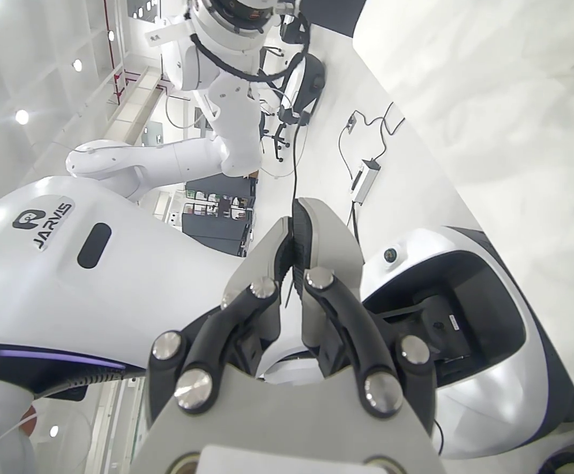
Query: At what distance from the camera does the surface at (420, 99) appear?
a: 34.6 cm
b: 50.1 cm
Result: a
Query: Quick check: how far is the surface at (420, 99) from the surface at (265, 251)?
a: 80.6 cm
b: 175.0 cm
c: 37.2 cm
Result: c
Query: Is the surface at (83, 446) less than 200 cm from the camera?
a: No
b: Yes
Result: a
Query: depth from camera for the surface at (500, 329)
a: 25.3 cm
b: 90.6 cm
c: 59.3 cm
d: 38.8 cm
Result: c
